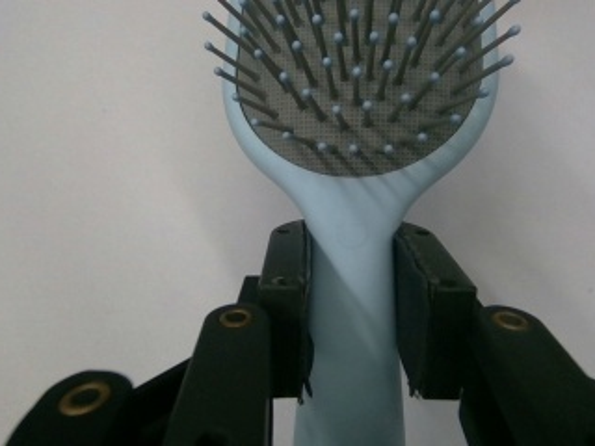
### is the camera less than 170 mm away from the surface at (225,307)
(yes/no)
Yes

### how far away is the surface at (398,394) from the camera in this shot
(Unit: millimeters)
Roughly 86 mm from the viewpoint.

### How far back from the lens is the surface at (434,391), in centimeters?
The surface at (434,391) sits about 7.2 cm away.

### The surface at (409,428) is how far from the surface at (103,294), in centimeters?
~13.3 cm

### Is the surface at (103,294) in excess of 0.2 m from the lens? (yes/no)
No

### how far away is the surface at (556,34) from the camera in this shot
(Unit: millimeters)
189 mm from the camera.

